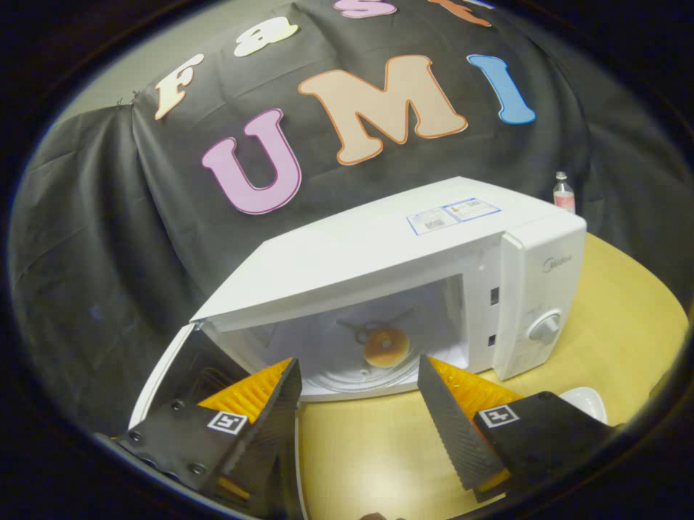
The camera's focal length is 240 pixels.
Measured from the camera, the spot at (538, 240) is 0.136 m away.
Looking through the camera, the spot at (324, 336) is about 0.419 m away.
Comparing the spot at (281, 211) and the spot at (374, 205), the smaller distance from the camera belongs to the spot at (374, 205).
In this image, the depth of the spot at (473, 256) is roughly 0.169 m.
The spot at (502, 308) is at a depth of 0.189 m.
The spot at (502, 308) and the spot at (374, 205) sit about 0.280 m from each other.
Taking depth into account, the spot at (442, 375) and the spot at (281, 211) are 0.609 m apart.
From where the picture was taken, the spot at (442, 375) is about 0.104 m away.
